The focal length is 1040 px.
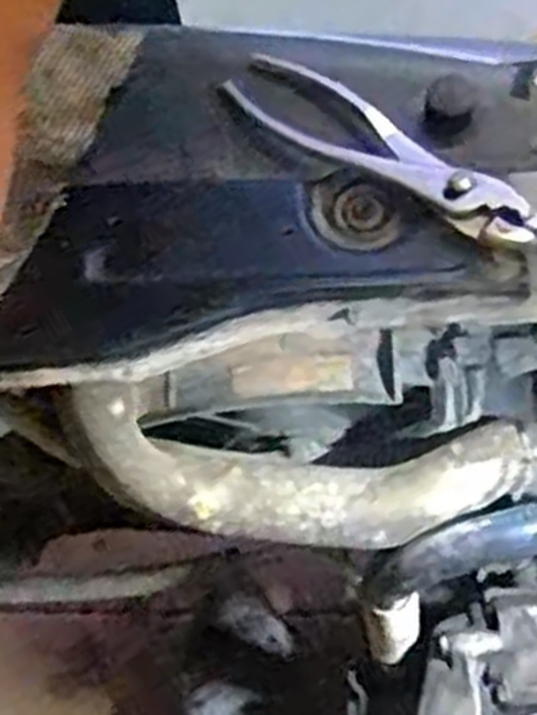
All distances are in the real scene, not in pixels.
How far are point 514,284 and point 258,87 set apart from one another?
18.6 centimetres

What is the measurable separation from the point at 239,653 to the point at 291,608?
0.207 ft

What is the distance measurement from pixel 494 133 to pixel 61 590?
1.697 ft

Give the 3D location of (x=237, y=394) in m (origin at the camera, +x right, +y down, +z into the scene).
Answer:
(-0.017, 0.020, 0.591)

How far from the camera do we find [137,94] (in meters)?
0.572

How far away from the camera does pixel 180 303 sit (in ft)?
1.671

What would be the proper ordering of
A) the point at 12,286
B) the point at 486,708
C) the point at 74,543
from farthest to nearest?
1. the point at 74,543
2. the point at 486,708
3. the point at 12,286

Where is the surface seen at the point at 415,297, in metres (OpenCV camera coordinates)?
(0.072, -0.030, 0.505)

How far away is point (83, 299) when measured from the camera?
0.508 metres

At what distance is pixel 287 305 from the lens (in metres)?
0.504

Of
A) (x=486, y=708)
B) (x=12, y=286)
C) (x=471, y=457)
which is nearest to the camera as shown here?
(x=12, y=286)

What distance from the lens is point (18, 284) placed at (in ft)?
1.663

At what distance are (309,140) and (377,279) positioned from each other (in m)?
0.092

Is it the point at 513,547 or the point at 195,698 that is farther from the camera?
the point at 195,698

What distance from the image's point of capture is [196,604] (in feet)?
3.202

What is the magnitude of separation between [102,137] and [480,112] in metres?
0.207

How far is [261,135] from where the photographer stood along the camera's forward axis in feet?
1.835

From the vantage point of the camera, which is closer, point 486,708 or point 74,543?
point 486,708

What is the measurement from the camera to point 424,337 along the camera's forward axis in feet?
1.934

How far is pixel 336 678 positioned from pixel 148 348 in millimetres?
557

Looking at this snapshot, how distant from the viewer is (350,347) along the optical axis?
0.597 meters

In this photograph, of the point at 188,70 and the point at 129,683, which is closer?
the point at 188,70

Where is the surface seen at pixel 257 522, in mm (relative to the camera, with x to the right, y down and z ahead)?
(-5, 83, 542)
